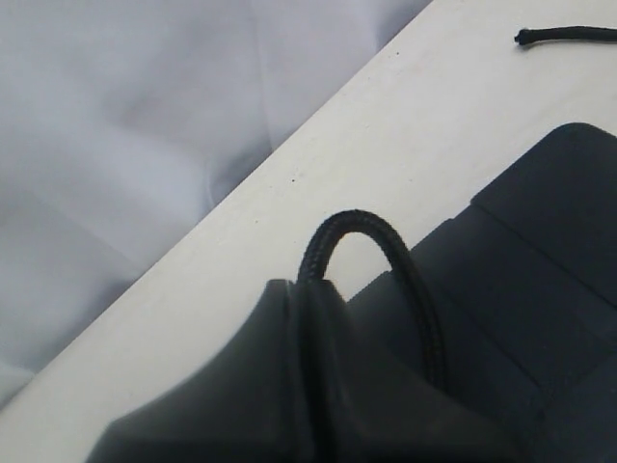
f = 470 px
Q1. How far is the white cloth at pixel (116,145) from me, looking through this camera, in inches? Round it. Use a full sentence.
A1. The z-distance from the camera to the white cloth at pixel (116,145) is 13 inches.

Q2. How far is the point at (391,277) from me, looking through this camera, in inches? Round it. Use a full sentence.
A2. The z-distance from the camera to the point at (391,277) is 8 inches.

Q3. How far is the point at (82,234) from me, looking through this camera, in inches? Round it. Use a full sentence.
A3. The z-distance from the camera to the point at (82,234) is 14 inches.

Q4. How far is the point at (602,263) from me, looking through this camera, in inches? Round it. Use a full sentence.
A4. The z-distance from the camera to the point at (602,263) is 7 inches.

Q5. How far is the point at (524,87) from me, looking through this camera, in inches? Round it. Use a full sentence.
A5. The z-distance from the camera to the point at (524,87) is 12 inches.

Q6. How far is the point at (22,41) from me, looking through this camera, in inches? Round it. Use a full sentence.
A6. The z-distance from the camera to the point at (22,41) is 11 inches.

